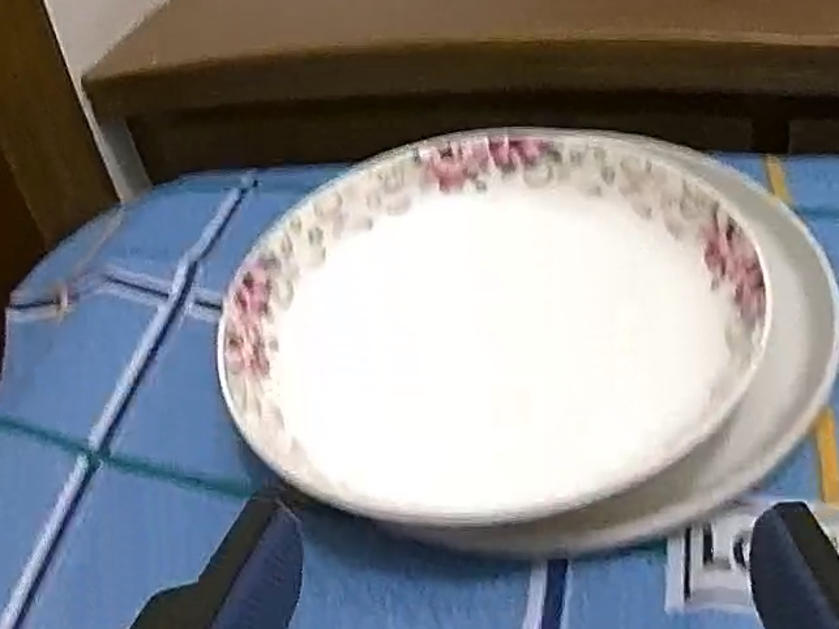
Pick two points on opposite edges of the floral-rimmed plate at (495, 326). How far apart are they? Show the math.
Real span ≈ 16.9 cm
Edges: (218, 343), (768, 312)
Span in pixels = √((768 - 218)² + (343 - 312)²) = 551 px
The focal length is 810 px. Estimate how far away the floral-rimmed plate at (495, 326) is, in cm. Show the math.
Distance = focal length · real span / span in pixels = 810 · 16.9 / 551 = 24.8 cm
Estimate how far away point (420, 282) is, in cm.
28.6
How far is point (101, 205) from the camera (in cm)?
41.5
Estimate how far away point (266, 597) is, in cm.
10.1
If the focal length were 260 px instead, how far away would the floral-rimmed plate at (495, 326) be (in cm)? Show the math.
Distance = focal length · real span / span in pixels = 260 · 16.9 / 551 = 8.0 cm
